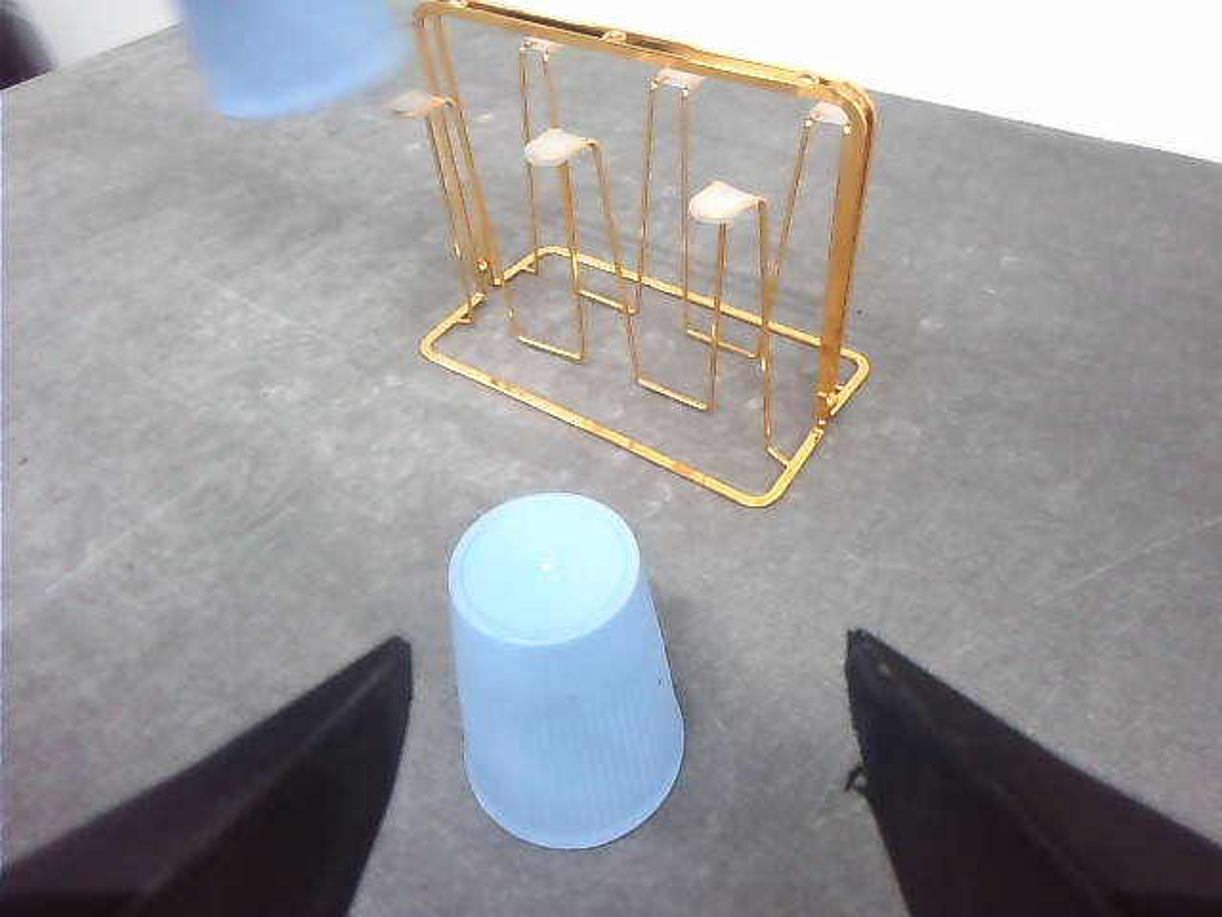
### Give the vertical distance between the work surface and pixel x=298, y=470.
It's 0 cm up.

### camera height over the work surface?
The camera is at 31 cm.

